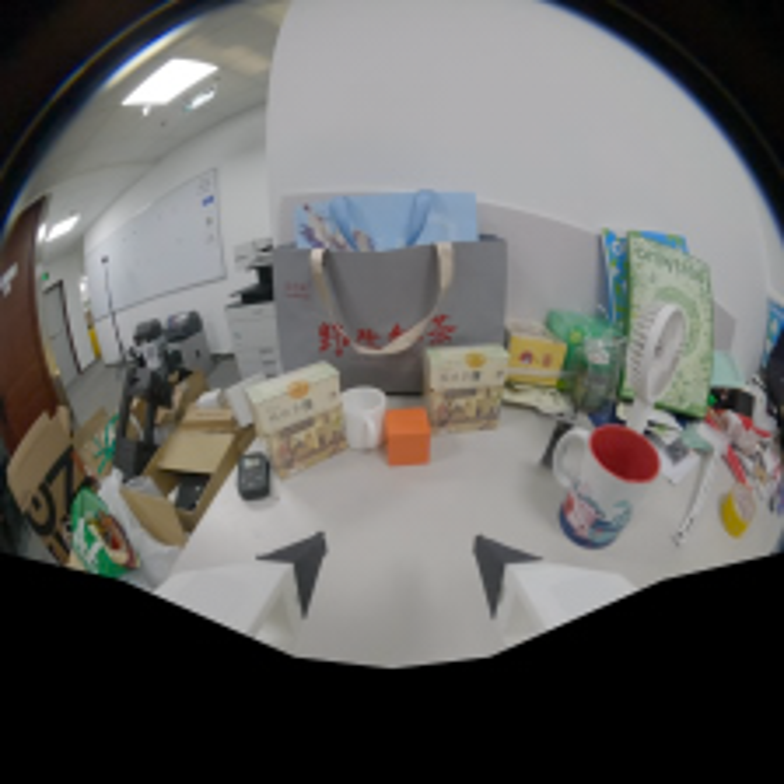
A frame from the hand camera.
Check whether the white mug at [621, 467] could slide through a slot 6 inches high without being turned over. yes
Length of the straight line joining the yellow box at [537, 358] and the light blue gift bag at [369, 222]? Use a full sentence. From the yellow box at [537, 358] to the light blue gift bag at [369, 222] it is 12.7 inches.
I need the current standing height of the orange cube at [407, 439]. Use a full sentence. In this pose, the height of the orange cube at [407, 439] is 2.0 inches.
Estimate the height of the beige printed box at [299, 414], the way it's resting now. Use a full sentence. The beige printed box at [299, 414] rises 4.5 inches from the tabletop.
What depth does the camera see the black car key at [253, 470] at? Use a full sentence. Along the camera's viewing axis, the black car key at [253, 470] is 12.8 inches out.
